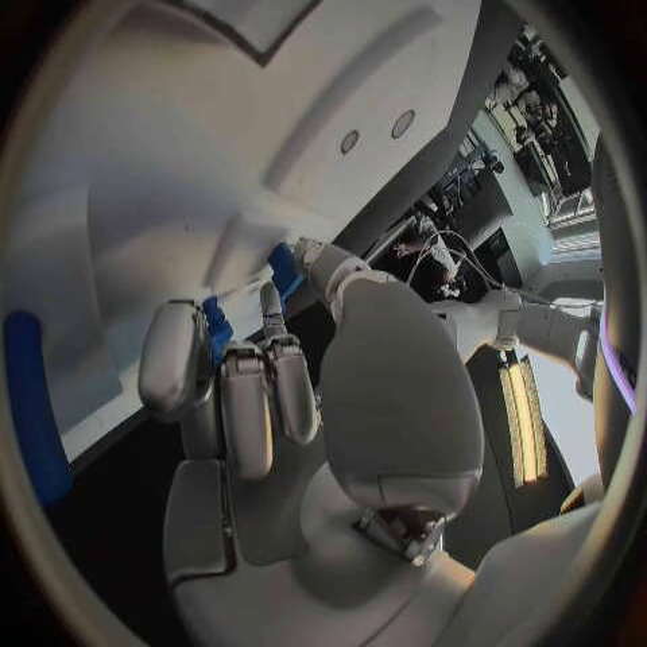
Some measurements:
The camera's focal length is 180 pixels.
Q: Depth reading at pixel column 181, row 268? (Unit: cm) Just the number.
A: 7.5
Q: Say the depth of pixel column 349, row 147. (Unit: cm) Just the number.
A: 8.6
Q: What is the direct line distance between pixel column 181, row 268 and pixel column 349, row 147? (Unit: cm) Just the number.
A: 10.5
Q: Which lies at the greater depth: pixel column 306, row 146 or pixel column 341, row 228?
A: pixel column 341, row 228
